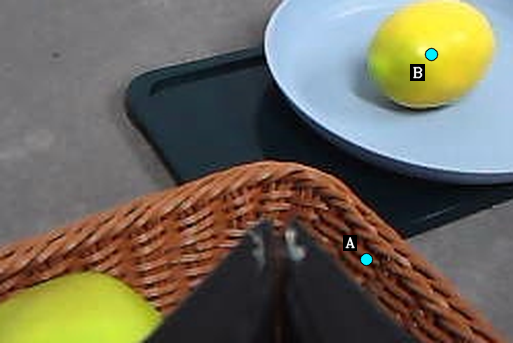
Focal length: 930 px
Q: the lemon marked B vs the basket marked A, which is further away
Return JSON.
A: {"value": "lemon"}
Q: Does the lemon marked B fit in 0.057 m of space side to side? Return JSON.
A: {"value": false}
